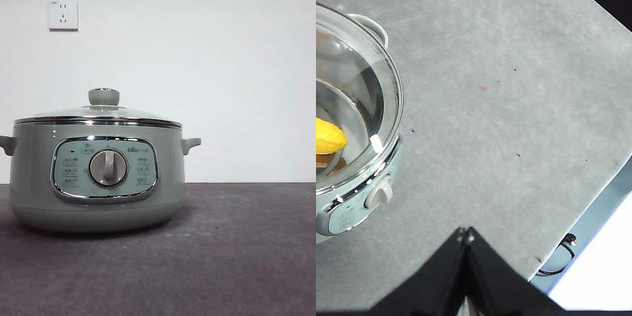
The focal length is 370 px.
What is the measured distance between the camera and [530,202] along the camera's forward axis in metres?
0.524

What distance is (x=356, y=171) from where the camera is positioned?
1.049 feet

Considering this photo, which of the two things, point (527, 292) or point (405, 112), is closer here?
point (527, 292)

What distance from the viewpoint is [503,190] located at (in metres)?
0.520

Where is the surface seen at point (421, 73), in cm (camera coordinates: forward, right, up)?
(58.3, -8.3, 13.3)

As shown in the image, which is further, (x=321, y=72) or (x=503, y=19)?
(x=503, y=19)

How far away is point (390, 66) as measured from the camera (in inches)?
15.71

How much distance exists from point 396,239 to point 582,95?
0.444 m

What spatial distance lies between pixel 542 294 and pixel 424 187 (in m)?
0.404

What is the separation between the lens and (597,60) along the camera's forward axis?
2.504ft

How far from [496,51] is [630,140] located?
288mm

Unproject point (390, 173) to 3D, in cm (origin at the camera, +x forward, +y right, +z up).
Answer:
(37.5, -8.6, -1.6)

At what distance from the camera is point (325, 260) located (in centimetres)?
39.6

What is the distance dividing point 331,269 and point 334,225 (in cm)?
7.9

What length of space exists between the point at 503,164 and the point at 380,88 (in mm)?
226

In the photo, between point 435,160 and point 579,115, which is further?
point 579,115

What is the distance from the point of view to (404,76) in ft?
1.865

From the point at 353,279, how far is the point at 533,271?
220 mm

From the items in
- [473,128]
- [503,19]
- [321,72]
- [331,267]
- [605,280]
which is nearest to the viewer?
[331,267]

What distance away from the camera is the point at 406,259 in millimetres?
425

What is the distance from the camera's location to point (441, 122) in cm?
54.6

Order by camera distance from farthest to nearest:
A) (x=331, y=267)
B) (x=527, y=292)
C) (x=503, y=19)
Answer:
(x=503, y=19) → (x=331, y=267) → (x=527, y=292)

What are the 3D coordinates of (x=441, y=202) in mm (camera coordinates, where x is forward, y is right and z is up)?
(478, -43, -58)
